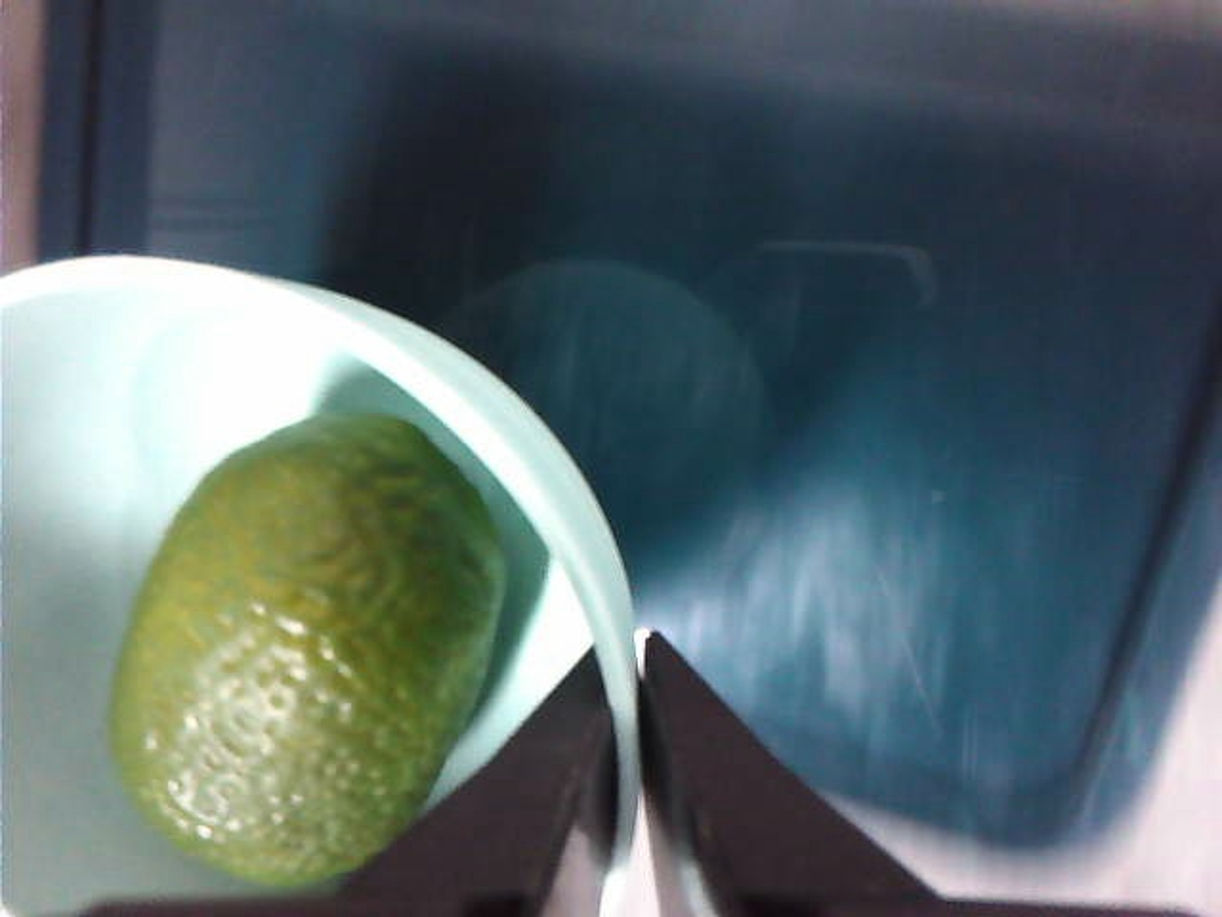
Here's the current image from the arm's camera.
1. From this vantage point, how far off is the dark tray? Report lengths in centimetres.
The depth is 17.5 centimetres.
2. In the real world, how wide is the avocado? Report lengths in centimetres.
About 5.1 centimetres.
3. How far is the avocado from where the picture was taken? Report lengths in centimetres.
Around 11.3 centimetres.
